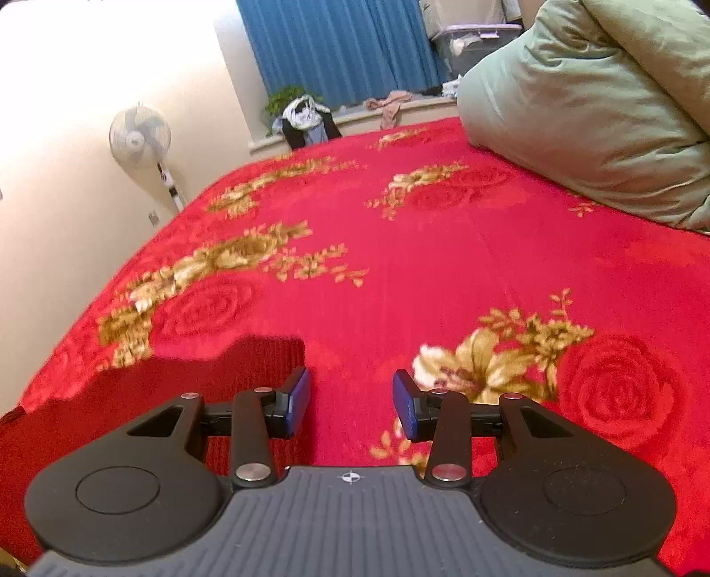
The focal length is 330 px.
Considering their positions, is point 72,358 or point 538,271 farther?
point 72,358

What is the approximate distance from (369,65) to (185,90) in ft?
4.483

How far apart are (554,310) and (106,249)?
210.9 cm

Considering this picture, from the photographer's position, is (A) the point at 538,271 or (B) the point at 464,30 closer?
(A) the point at 538,271

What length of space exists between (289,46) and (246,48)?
1.129 feet

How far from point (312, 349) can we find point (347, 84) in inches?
98.91

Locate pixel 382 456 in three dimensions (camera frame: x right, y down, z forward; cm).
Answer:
(2.6, 13.0, 25.0)

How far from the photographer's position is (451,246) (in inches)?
18.97

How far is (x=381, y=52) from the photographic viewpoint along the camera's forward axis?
200.7 centimetres

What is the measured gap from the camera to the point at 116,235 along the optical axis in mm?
1657

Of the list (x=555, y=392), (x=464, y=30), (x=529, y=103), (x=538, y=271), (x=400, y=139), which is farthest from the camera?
(x=464, y=30)

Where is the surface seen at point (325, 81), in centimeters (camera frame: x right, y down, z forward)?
(-19.7, -169.8, 220.7)

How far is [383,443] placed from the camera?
260mm

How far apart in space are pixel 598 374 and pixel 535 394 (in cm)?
7.2

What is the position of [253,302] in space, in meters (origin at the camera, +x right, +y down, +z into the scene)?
(-0.148, 0.007, 0.493)

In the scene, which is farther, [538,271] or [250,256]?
[250,256]

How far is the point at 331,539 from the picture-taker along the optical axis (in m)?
0.041

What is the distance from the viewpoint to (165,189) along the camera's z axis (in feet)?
6.511

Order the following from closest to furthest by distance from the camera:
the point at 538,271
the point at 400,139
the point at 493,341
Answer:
the point at 493,341
the point at 538,271
the point at 400,139

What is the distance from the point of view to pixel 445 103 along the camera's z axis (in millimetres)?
1698

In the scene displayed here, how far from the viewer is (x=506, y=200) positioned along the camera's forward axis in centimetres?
57.4

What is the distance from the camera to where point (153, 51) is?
1473mm

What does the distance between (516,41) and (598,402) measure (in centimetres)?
70.2
